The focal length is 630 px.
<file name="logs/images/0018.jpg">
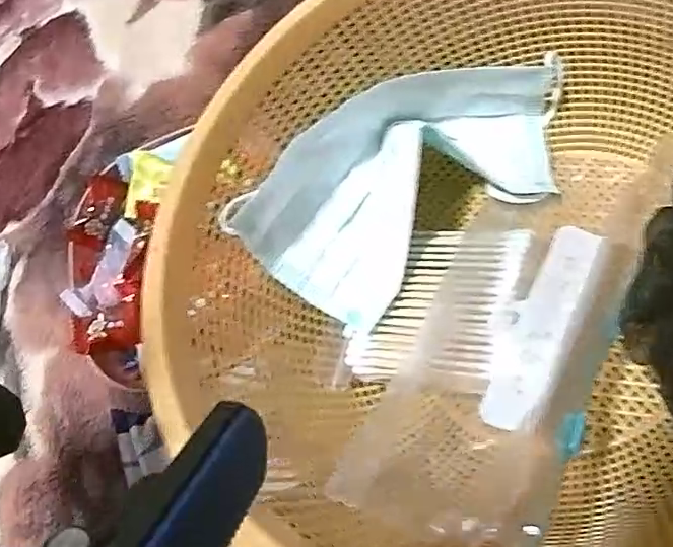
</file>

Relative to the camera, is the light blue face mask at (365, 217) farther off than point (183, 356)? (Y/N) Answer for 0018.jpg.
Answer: Y
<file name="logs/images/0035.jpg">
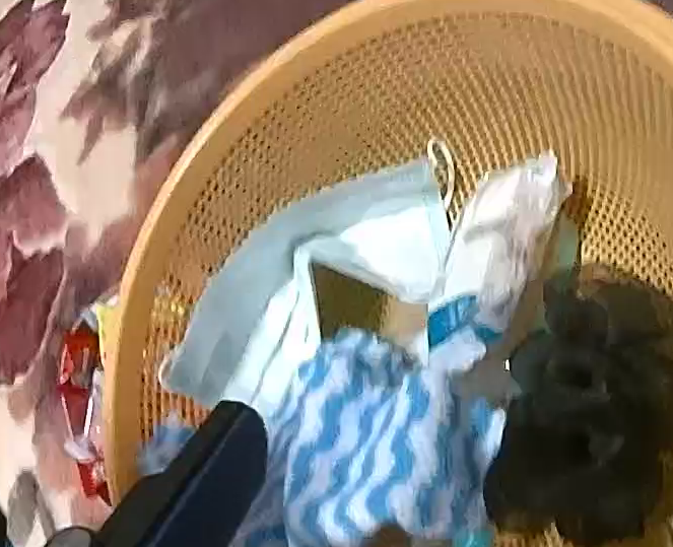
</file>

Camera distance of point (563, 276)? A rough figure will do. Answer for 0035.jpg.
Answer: approximately 213 mm
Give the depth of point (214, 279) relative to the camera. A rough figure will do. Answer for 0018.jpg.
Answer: approximately 249 mm
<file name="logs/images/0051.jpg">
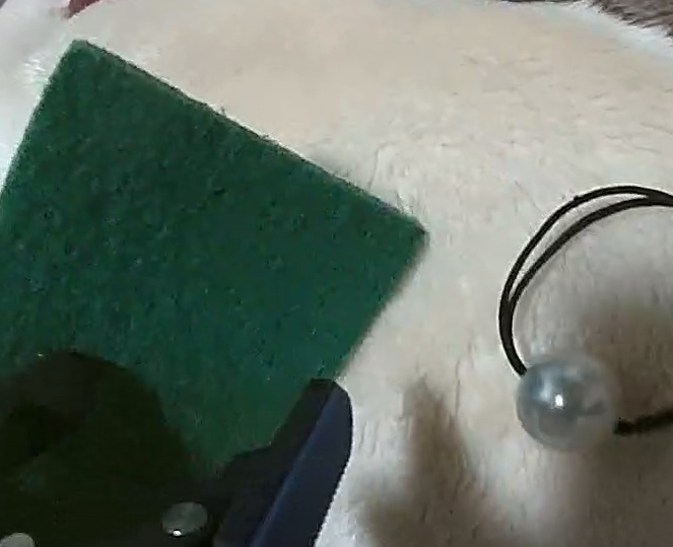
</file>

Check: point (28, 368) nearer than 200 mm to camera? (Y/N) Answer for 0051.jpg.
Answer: Y
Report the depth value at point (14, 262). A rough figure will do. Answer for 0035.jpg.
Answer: approximately 525 mm
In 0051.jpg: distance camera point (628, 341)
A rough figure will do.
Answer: approximately 127 mm
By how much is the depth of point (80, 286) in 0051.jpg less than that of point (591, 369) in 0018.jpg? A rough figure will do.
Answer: 67 mm
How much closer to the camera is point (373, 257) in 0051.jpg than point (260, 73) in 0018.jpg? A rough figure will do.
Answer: 109 mm
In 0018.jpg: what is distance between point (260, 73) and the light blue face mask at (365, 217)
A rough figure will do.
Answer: approximately 79 mm
